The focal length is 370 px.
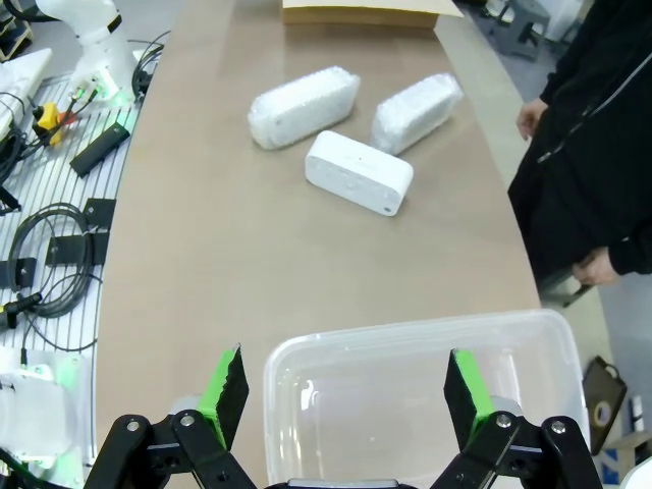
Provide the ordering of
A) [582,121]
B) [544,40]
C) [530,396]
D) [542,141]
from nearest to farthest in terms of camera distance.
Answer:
[530,396], [582,121], [542,141], [544,40]

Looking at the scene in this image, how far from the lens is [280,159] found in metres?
0.529

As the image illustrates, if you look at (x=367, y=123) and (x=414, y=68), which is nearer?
(x=367, y=123)

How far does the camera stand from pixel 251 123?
1.595ft

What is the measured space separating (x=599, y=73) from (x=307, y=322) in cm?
63.7

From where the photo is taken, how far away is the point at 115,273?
44.3 centimetres

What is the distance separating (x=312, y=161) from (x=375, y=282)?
173 mm

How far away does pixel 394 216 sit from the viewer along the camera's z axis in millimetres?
500

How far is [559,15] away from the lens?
6.614 feet

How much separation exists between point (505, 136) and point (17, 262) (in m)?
2.125

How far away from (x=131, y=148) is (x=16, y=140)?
0.452 meters

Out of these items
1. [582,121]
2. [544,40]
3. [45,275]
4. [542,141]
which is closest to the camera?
[582,121]

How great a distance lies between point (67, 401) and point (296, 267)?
454 mm

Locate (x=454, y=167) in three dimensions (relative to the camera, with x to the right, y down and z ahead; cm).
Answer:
(20.0, -13.3, 54.3)

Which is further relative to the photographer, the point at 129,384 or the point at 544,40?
the point at 544,40

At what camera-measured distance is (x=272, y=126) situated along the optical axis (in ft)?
1.591

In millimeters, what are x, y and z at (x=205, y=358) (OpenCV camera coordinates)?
(-142, 124, 408)

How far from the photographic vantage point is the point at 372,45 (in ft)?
2.188

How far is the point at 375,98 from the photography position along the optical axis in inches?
23.49

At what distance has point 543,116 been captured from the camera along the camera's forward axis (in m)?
0.656

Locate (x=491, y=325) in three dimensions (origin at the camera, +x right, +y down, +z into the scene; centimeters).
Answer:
(16.9, 7.4, 34.9)

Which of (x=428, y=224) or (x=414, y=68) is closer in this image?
(x=428, y=224)

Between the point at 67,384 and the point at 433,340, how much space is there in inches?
22.85
